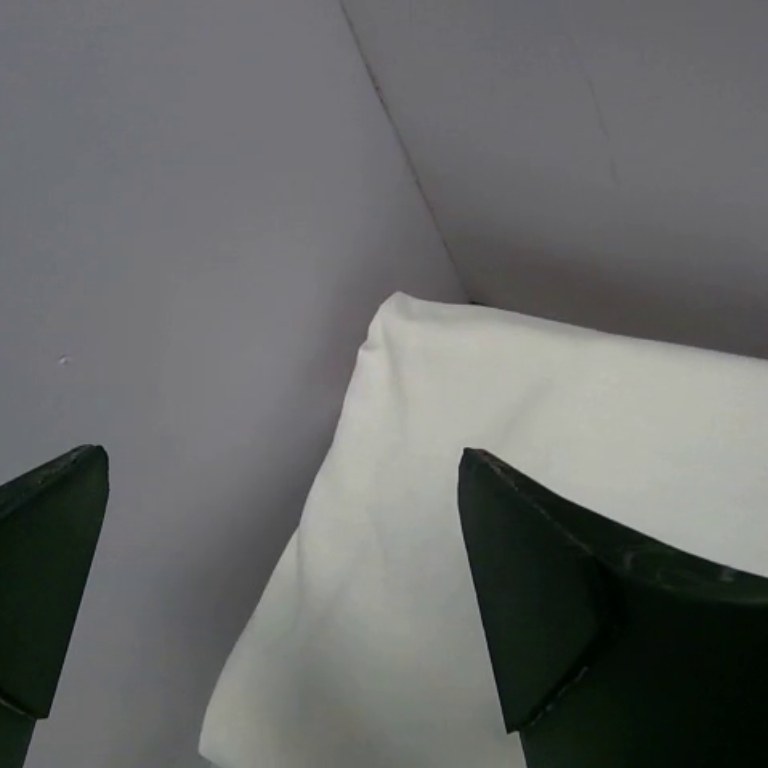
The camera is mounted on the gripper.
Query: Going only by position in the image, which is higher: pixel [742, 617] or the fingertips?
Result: In the image, the fingertips appear higher than pixel [742, 617].
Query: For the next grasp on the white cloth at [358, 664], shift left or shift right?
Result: Right, I think.
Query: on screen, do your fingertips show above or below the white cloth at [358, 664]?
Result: The fingertips appear above the white cloth at [358, 664] in the 2D image.
